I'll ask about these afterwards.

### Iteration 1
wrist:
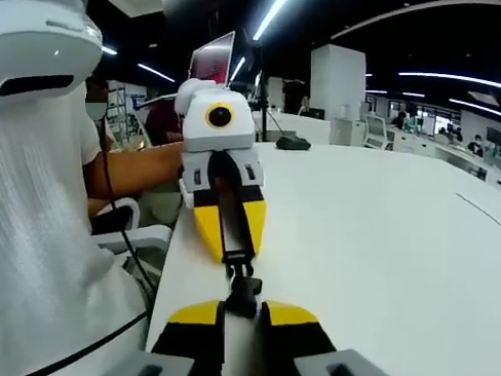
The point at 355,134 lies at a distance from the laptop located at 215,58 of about 134.8 in.

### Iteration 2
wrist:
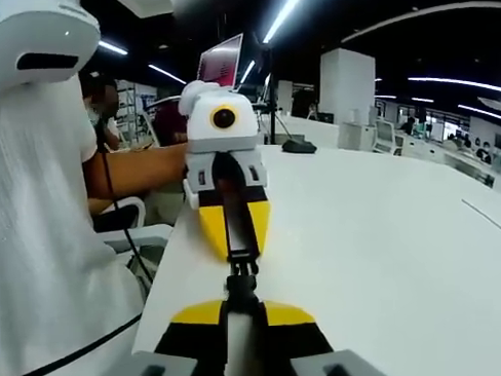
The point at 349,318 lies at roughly 4.4 in from the camera.
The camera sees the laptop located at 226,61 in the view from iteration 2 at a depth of 29.8 in.
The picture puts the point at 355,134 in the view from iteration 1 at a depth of 137.2 in.
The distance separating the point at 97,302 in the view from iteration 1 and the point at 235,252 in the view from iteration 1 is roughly 6.0 in.
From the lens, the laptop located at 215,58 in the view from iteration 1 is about 30.0 in away.
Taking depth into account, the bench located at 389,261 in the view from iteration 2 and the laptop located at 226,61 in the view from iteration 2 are 33.6 in apart.
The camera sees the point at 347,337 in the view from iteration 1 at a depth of 3.9 in.
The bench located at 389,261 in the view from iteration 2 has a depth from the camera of 6.5 in.
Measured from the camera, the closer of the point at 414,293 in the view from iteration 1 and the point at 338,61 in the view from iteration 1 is the point at 414,293 in the view from iteration 1.
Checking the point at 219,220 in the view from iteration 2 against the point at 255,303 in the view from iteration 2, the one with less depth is the point at 255,303 in the view from iteration 2.
